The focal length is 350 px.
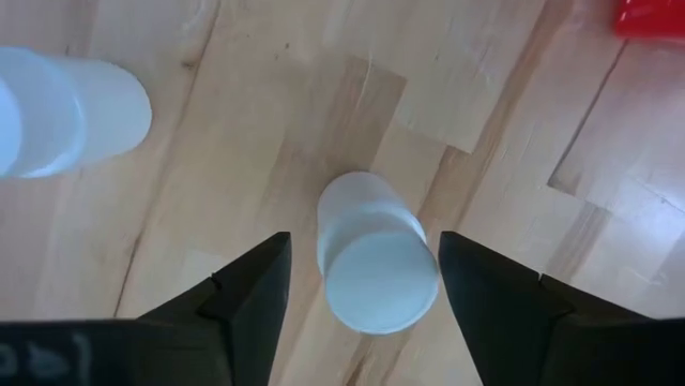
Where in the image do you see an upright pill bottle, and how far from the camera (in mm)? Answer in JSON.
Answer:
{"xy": [374, 257], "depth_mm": 104}

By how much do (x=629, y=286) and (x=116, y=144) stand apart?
0.885 feet

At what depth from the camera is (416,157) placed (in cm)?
17.0

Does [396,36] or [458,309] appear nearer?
[458,309]

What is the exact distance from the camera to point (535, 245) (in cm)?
18.6

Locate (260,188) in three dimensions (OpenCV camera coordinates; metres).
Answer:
(-0.039, -0.001, 0.170)

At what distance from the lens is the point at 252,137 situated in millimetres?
164

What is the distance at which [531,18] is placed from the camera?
0.511 ft

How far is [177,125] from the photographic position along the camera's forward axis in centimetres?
16.0

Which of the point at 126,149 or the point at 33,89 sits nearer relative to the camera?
the point at 33,89

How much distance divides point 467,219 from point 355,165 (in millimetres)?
65

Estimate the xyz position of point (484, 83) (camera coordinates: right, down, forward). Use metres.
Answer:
(0.067, -0.050, 0.162)

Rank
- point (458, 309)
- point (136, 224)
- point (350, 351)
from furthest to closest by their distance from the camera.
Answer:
point (350, 351), point (136, 224), point (458, 309)

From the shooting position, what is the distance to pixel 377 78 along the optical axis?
159mm

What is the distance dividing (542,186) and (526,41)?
2.78 inches

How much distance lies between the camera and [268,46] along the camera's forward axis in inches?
6.04

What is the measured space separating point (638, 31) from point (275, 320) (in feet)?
0.597

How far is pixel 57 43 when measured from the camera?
5.85 inches
